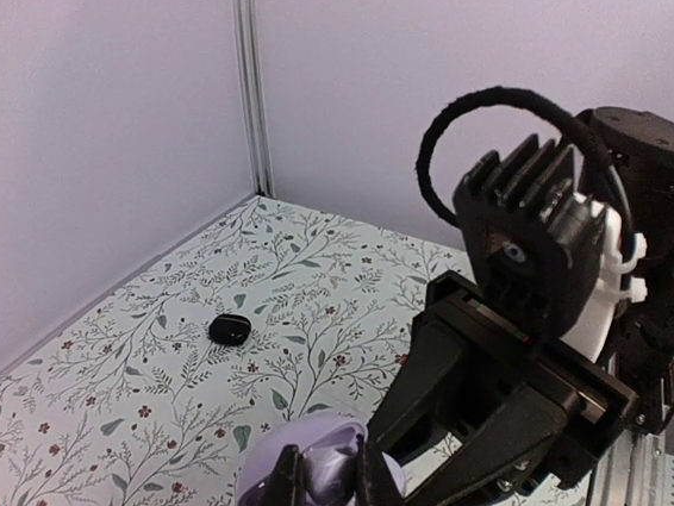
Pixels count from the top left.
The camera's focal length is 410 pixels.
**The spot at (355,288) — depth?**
About 594 millimetres.

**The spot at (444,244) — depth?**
About 746 millimetres.

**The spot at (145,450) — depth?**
About 370 millimetres.

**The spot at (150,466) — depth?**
About 355 millimetres.

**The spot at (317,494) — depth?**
About 73 millimetres.

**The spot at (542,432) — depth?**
About 109 millimetres.

